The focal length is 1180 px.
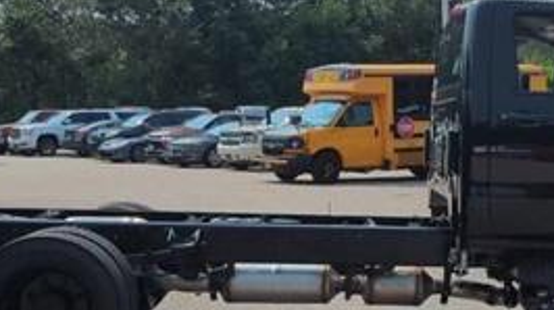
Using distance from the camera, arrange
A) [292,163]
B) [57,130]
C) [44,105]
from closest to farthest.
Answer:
[292,163], [57,130], [44,105]

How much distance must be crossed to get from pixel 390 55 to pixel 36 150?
92.5 feet

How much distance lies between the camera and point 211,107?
2456 inches

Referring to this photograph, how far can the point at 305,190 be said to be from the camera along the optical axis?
75.3ft

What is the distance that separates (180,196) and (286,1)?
4514 cm

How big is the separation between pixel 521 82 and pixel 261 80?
5459 centimetres

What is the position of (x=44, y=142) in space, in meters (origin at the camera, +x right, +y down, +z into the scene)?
(-8.22, -0.43, 42.82)

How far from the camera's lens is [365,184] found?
81.6ft

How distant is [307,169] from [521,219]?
59.3ft

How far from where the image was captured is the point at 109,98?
2440 inches

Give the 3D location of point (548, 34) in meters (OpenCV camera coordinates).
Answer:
(1.75, -0.78, 7.49)

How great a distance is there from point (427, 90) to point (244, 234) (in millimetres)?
19140

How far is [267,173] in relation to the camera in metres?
30.0

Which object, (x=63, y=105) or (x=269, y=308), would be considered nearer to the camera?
(x=269, y=308)

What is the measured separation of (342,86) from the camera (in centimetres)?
2607

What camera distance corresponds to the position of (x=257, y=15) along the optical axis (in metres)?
62.9

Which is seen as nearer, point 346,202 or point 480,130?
point 480,130

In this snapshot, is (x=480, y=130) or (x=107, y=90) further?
(x=107, y=90)

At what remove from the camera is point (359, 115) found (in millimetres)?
25776

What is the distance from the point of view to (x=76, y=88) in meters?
61.7

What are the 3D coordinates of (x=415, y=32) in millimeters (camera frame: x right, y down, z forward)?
(7914, -7025, 67074)

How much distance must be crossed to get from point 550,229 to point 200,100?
55.6 metres

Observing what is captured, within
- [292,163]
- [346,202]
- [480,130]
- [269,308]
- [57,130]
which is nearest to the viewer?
[480,130]
